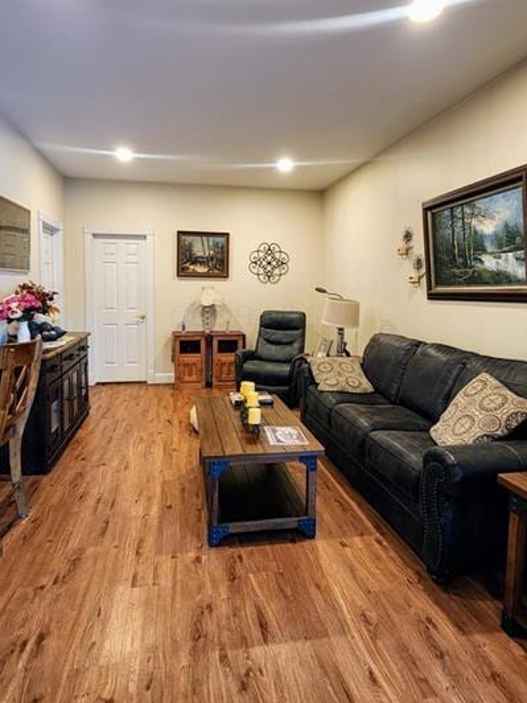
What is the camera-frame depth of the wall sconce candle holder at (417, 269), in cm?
351.2
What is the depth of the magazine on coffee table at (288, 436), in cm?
231.4
